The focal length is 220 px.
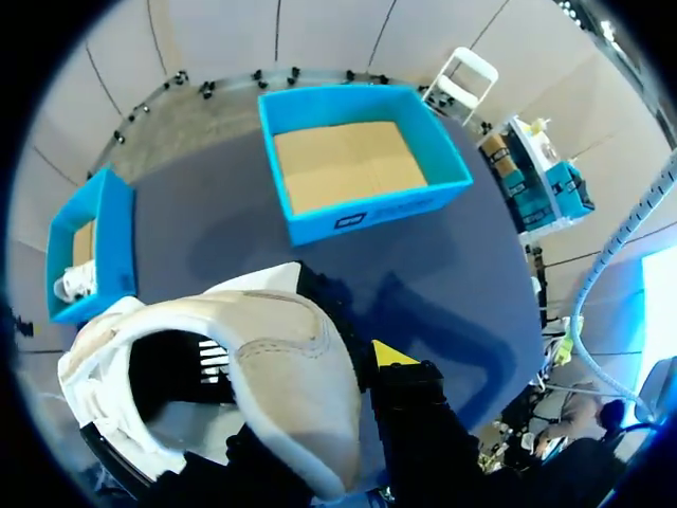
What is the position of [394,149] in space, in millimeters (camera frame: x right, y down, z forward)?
(106, -291, 530)

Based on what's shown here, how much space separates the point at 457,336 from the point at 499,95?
2288 millimetres

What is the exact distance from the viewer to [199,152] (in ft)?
1.369

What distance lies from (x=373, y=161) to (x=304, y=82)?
173.3 centimetres

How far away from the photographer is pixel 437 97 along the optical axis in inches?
70.19

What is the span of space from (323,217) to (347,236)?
0.461 feet

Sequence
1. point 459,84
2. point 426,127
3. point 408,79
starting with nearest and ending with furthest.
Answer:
point 426,127 → point 459,84 → point 408,79

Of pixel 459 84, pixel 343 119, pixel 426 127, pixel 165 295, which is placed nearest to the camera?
pixel 165 295

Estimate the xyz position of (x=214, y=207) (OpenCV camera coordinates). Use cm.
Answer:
(-30.2, -11.3, 40.6)

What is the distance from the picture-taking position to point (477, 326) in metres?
0.489

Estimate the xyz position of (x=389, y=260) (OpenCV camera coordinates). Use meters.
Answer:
(0.077, 0.001, 0.469)

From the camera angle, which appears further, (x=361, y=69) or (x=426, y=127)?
(x=361, y=69)

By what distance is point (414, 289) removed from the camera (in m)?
0.469

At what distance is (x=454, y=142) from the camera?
60.8 centimetres

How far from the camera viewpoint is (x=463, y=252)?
0.520 metres

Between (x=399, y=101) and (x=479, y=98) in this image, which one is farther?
(x=479, y=98)

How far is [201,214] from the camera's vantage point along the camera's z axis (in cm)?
39.6

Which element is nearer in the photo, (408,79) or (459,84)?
(459,84)

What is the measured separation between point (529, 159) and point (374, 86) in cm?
127.8

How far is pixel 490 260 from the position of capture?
539mm

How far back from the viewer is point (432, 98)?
5.794ft

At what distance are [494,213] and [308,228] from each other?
22.34 inches

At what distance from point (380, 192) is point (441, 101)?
216.6cm
